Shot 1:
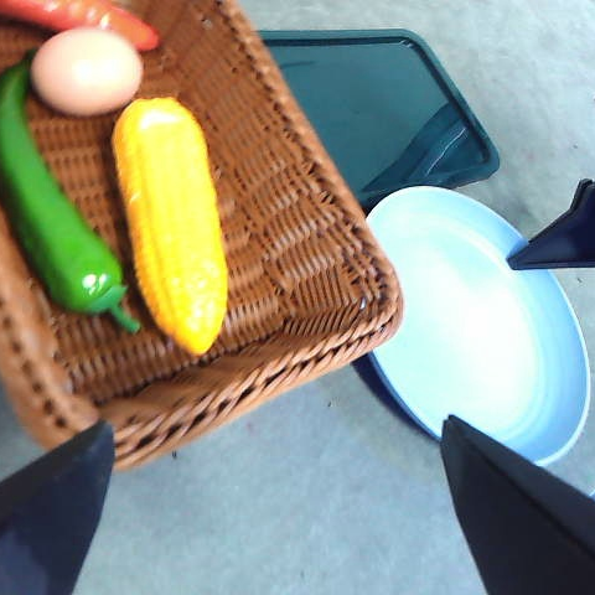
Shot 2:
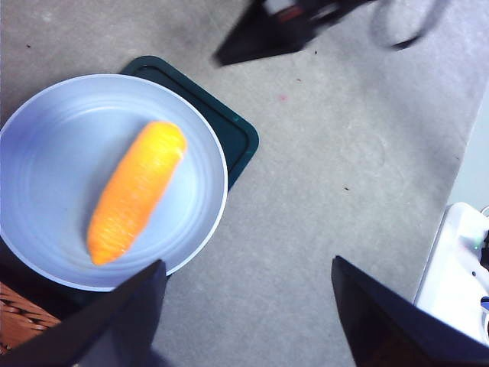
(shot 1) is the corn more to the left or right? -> left
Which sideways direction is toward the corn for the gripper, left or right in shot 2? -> left
